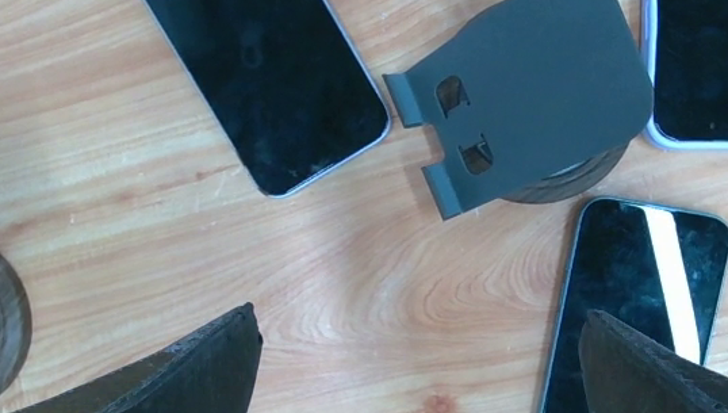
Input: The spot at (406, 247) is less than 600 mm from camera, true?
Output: Yes.
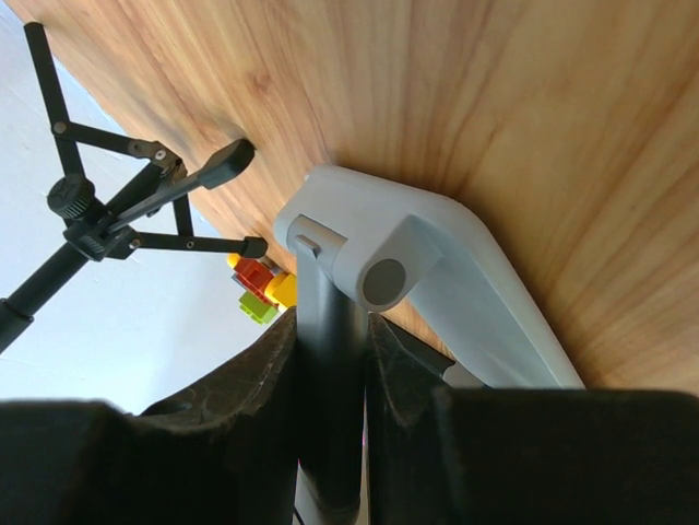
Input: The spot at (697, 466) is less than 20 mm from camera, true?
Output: No.
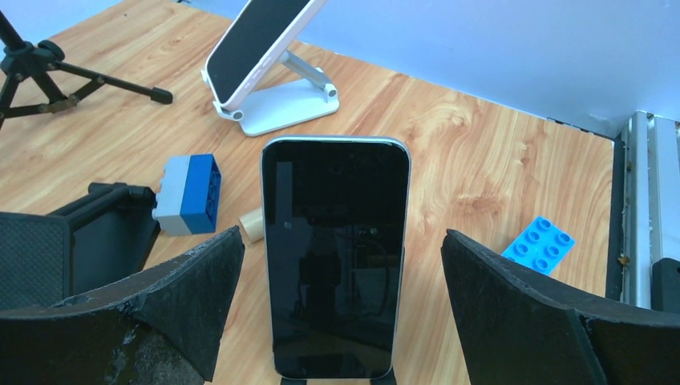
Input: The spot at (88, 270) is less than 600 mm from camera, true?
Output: Yes.
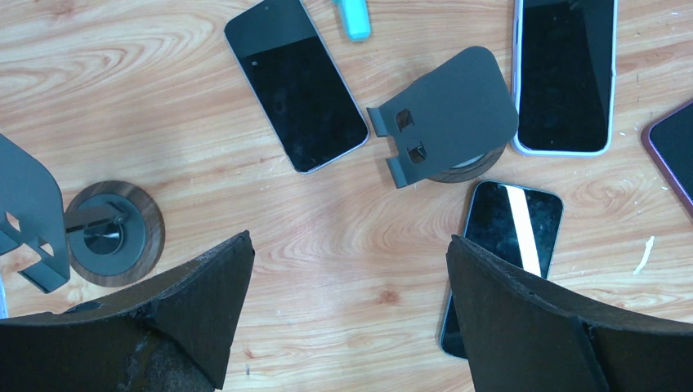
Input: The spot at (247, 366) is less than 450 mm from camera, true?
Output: Yes.
